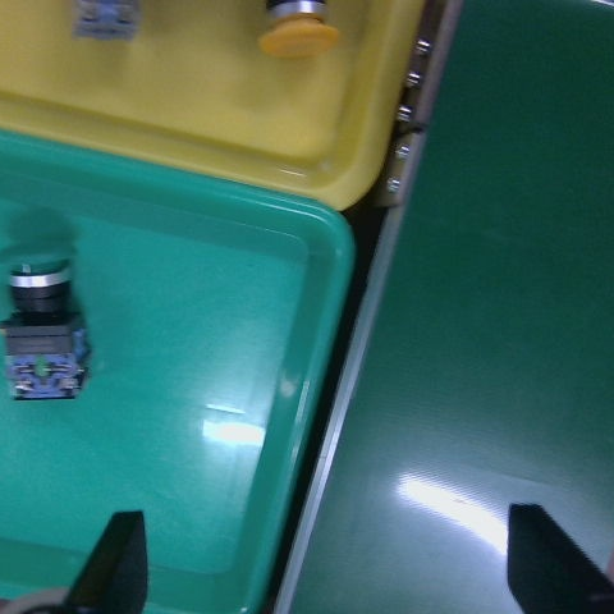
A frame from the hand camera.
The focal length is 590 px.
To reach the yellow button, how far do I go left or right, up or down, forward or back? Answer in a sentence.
Travel 0.2 cm to the left, 17.5 cm up and 13.8 cm forward.
